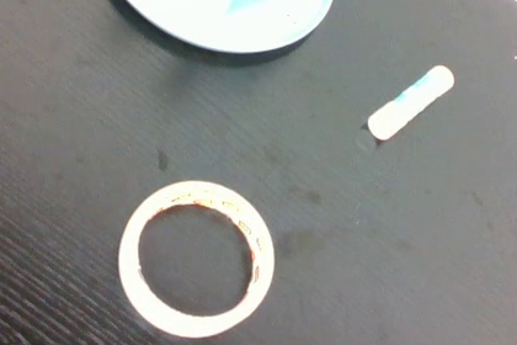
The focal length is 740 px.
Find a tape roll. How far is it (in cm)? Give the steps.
Pixel: (213, 196)
Opposite edges: (152, 194), (238, 323)
Size in pixels = sqrt((238 - 152)^2 + (323 - 194)^2) = 155 px
True size ≈ 9.3 cm
Distance from the camera = focal length * true size / size in pixels = 740 * 9.3 / 155 = 44.4 cm
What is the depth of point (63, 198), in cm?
45.4
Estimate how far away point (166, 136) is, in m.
0.497
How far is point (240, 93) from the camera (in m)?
0.532
